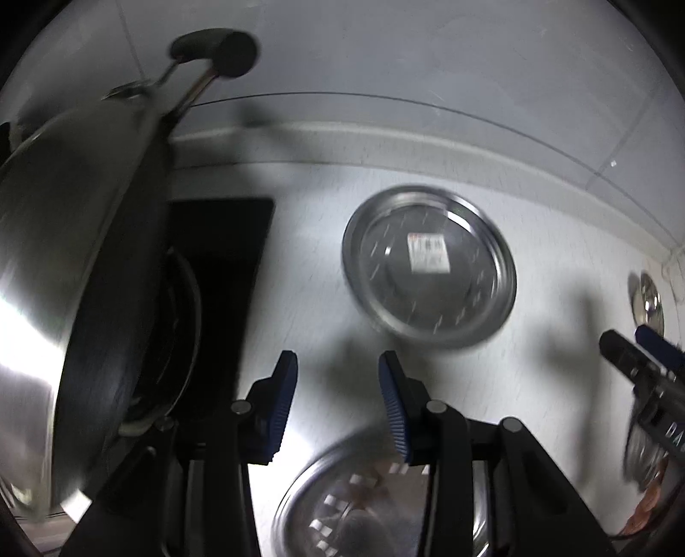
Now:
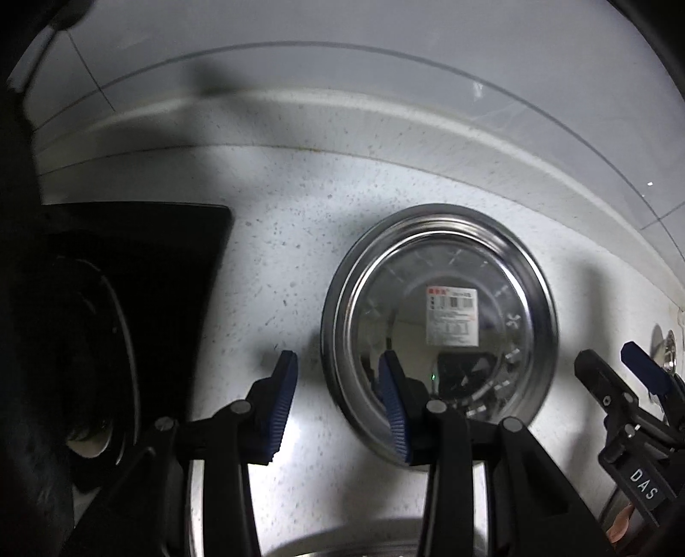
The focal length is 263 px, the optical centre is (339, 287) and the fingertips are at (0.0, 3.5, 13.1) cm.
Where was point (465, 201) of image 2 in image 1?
[429, 184]
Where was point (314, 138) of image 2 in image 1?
[324, 153]
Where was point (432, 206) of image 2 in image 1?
[404, 186]
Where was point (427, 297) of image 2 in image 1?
[408, 242]
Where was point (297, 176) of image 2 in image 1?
[315, 179]
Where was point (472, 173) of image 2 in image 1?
[431, 166]
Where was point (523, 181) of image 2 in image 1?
[468, 165]
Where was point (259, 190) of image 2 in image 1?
[290, 188]
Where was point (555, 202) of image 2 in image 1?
[498, 176]
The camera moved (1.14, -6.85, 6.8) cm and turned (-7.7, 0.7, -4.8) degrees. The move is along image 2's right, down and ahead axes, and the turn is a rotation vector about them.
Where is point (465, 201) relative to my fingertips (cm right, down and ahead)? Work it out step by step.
Match in image 1: (429, 184)
Lens distortion: large, but it mostly cancels out here
Without the rotation = (429, 184) rotated by (7.7, -0.7, 4.8) degrees = (441, 150)
Disparity in y = 150 − 201 = -51 px
Pixels from centre = 150 − 287 = -137 px
Depth = (focal length × move down − pixels from centre × move ahead) ÷ disparity = (263 × (-6.85) − (-137) × 6.8) ÷ (-51) = (-1801.55 − (-931.6)) ÷ (-51) = -869.95 ÷ (-51) = 17.1 cm
Right of the camera ≈ 9.4 cm
Down from the camera ≈ -6.3 cm
From the fingertips = (right, down, depth) − fingertips = (9.4, -6.3, 17.1) − (0.0, 3.5, 13.1) = (9.4, -9.8, 4.0) cm
Between the fingers? no
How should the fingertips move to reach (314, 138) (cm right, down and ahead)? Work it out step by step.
Match in image 1: (324, 153)
Lens distortion: large, but it mostly cancels out here
Without the rotation = (324, 153) rotated by (7.7, -0.7, 4.8) degrees = (333, 104)
Disparity in y = 104 − 138 = -34 px
Pixels from centre = 104 − 287 = -183 px
Depth = (focal length × move down − pixels from centre × move ahead) ÷ disparity = (263 × (-6.85) − (-183) × 6.8) ÷ (-34) = (-1801.55 − (-1244.4)) ÷ (-34) = -557.15 ÷ (-34) = 16.4 cm
Right of the camera ≈ -1.8 cm
Down from the camera ≈ -10.5 cm
From the fingertips = (right, down, depth) − fingertips = (-1.8, -10.5, 16.4) − (0.0, 3.5, 13.1) = (-1.8, -14.0, 3.3) cm
Between the fingers? no
